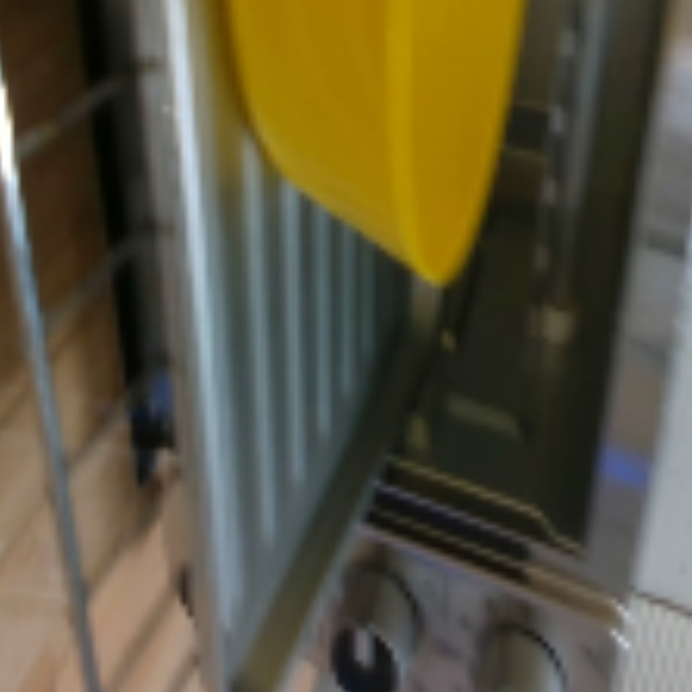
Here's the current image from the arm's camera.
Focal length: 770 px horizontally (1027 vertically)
At what distance from the camera does point (x=321, y=570) appear?
A. 0.463m B. 0.258m C. 1.489m D. 0.830m
B.
Can you tell me which is farther away, point (x=395, y=296) or point (x=682, y=121)?
A. point (x=682, y=121) B. point (x=395, y=296)
B.
Give me the range from the camera to point (x=427, y=395).
A. 0.617m B. 0.343m C. 0.191m D. 1.110m
B.
